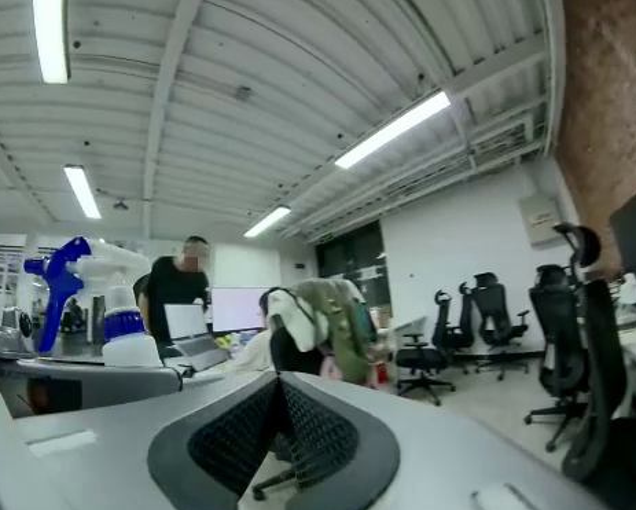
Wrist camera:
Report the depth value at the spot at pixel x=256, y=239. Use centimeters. About 333 cm from the camera.
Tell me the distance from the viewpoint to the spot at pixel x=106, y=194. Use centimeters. Estimated at 170 cm.
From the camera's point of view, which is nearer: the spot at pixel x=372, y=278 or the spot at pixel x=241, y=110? That would be the spot at pixel x=241, y=110.
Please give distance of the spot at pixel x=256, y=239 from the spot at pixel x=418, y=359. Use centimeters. About 280 cm apart.
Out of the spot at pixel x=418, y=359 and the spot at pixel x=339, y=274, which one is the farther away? My answer is the spot at pixel x=339, y=274.
